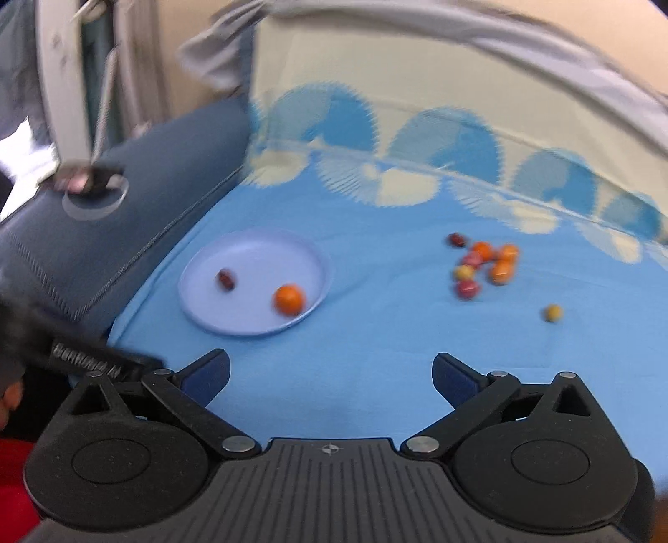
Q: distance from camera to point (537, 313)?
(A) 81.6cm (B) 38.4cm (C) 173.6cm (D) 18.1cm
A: (B) 38.4cm
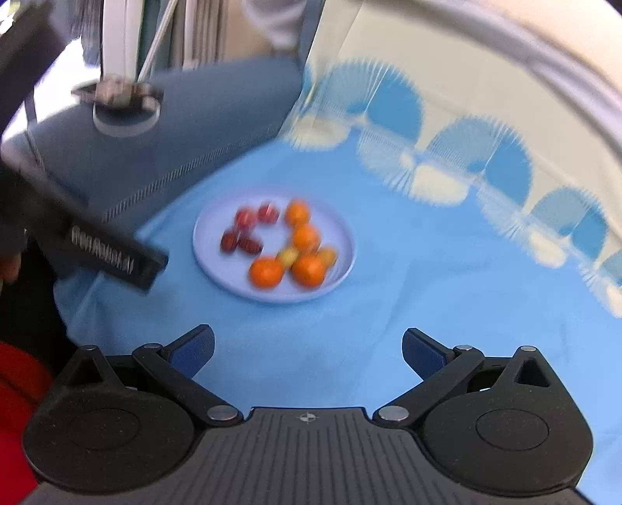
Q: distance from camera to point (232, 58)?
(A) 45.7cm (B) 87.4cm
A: (B) 87.4cm
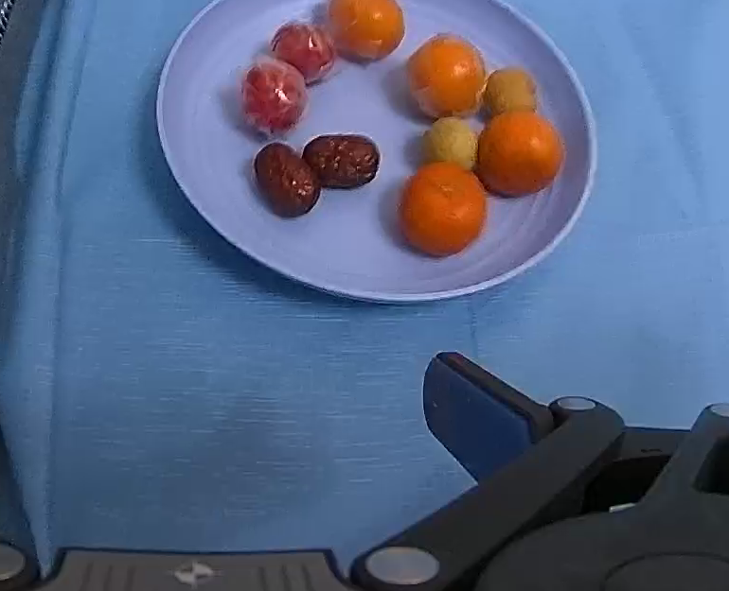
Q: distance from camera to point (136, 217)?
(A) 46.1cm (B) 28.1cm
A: (B) 28.1cm
